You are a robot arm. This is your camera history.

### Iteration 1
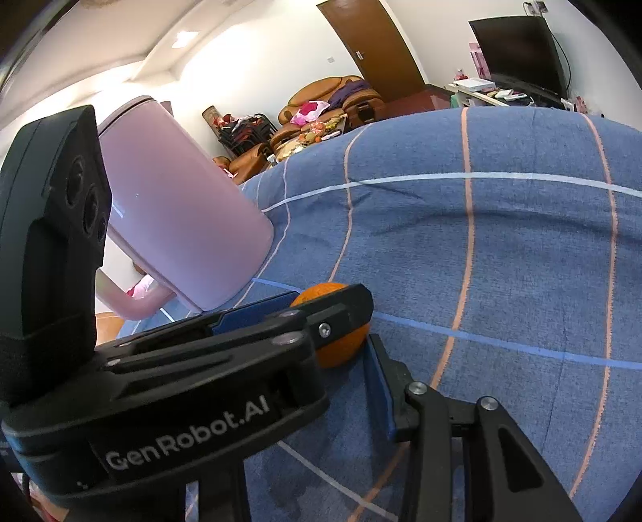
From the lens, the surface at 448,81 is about 2.035 m away.
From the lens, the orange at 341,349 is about 0.111 m away.

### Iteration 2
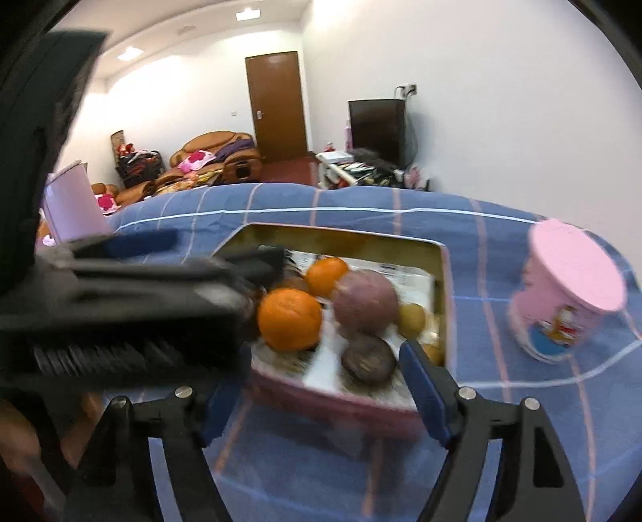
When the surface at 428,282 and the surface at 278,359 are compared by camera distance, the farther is the surface at 428,282.
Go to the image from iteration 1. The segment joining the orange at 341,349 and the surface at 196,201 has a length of 0.173 m.
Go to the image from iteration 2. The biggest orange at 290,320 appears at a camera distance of 0.160 m.
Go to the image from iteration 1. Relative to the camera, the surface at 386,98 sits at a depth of 2.985 m.
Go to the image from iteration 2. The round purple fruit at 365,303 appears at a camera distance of 0.158 m.
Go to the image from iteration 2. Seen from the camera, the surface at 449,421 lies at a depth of 0.061 m.
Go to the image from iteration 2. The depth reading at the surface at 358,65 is 1.577 m.
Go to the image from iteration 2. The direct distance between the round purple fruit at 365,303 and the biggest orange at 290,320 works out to 0.050 m.
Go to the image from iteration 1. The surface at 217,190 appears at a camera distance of 0.203 m.
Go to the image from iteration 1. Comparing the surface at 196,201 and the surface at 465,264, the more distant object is the surface at 196,201.
